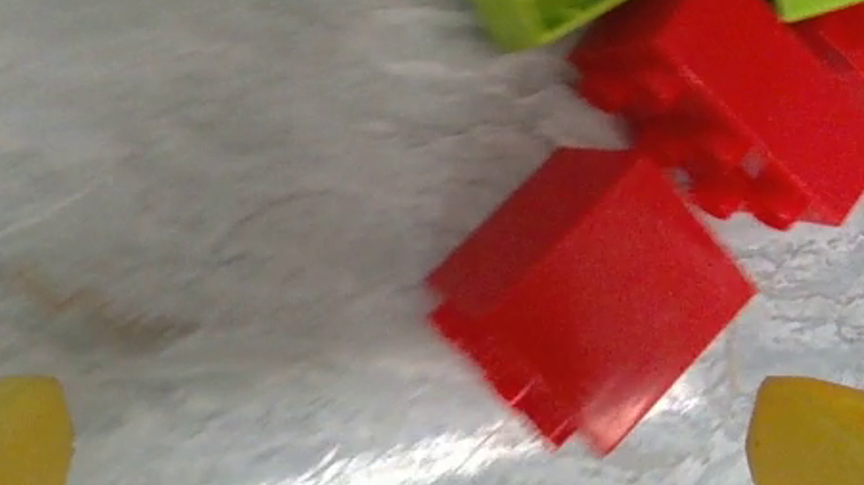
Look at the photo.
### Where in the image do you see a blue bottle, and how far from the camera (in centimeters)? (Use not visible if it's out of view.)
not visible

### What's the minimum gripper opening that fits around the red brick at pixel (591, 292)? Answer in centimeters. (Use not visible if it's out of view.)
4.2 centimetres wide.

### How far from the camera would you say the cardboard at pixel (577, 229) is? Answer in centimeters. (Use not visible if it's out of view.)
not visible

